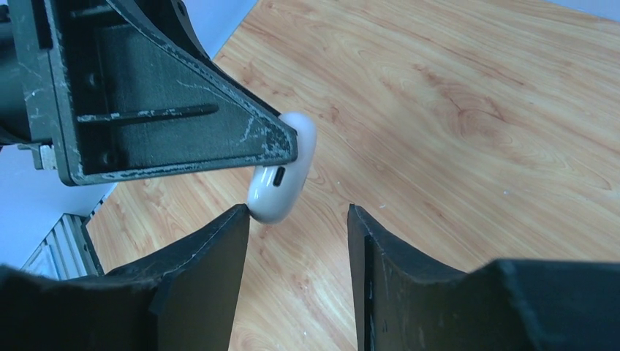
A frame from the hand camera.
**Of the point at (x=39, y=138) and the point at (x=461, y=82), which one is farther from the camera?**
the point at (x=461, y=82)

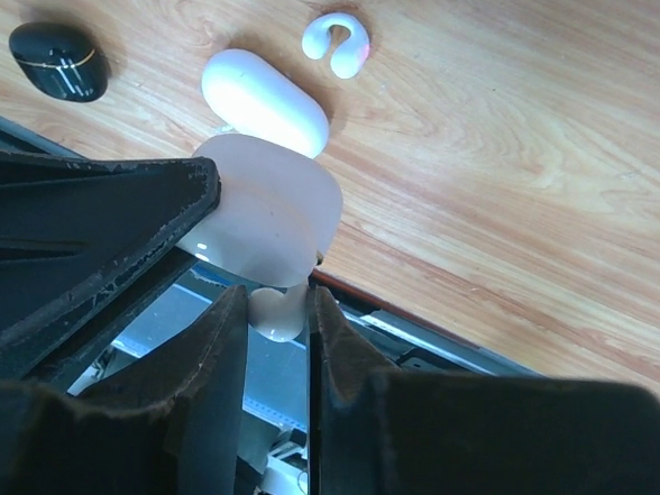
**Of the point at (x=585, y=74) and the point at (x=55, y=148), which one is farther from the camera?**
the point at (x=55, y=148)

